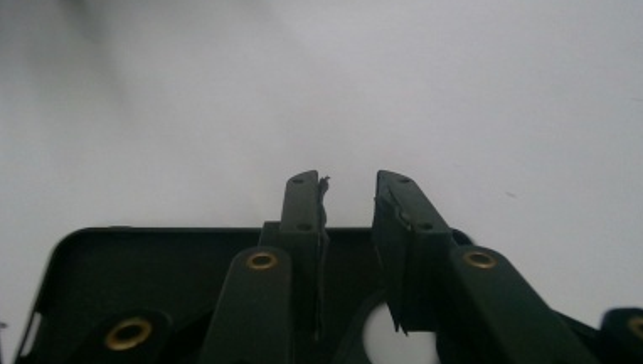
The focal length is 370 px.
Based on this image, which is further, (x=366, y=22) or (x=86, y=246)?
(x=366, y=22)

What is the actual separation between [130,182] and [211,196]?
0.037 metres

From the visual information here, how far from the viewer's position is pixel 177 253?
5.81 inches

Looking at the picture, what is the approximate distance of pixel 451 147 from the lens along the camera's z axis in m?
0.186

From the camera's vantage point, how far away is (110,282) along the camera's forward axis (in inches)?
5.50

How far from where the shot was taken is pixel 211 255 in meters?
0.148

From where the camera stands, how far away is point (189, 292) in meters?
0.133

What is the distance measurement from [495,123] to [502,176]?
0.107 feet

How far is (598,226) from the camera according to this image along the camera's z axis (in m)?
0.171

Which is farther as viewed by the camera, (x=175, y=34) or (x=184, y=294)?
(x=175, y=34)

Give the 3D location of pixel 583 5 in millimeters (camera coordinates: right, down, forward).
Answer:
(182, -123, 255)

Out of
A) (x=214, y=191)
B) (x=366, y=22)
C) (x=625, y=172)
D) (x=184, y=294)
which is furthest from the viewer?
(x=366, y=22)

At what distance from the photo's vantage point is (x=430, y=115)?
0.195 meters

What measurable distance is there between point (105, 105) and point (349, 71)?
12.8cm

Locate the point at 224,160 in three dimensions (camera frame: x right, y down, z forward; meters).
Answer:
(-0.045, -0.010, 0.170)

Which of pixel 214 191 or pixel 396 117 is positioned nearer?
pixel 214 191

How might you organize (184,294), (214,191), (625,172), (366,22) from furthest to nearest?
1. (366,22)
2. (625,172)
3. (214,191)
4. (184,294)

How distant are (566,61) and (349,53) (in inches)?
5.32

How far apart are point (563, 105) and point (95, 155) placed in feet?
0.806

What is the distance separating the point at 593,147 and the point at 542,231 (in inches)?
2.56

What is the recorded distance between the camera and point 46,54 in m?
0.190

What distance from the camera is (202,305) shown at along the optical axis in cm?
12.6

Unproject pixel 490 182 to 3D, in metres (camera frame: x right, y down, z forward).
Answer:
(0.082, 0.000, 0.177)
